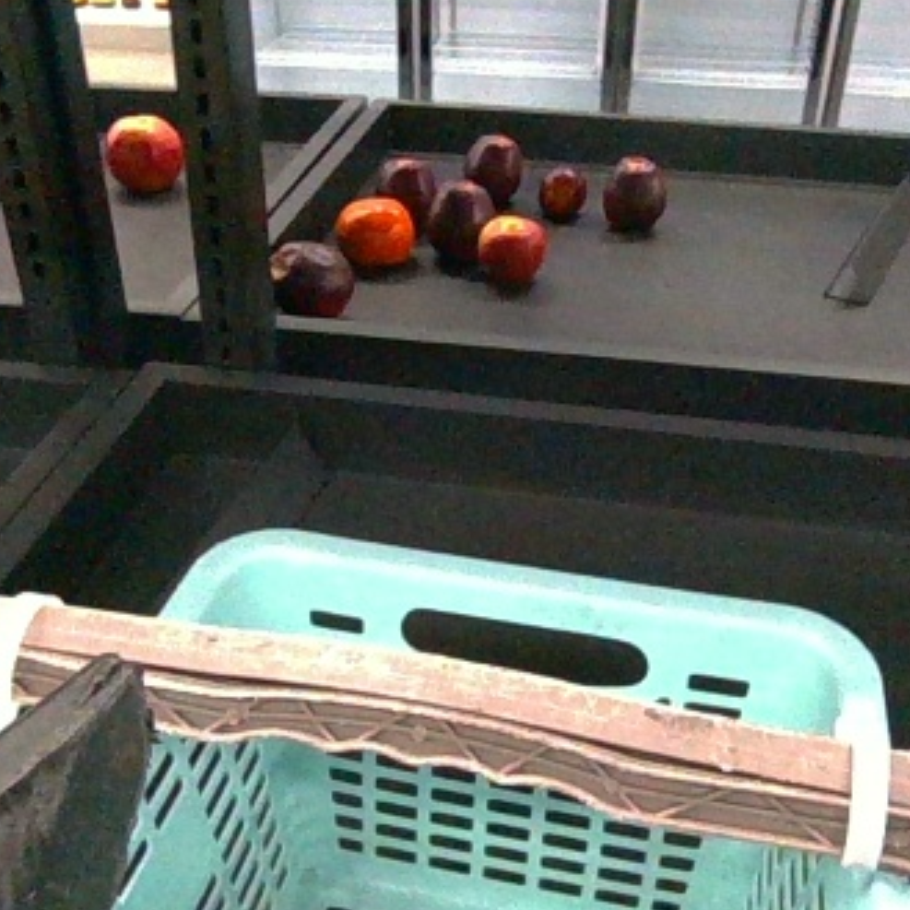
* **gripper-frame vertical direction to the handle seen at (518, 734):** down
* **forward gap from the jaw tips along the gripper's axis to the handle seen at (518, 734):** 10.8 centimeters
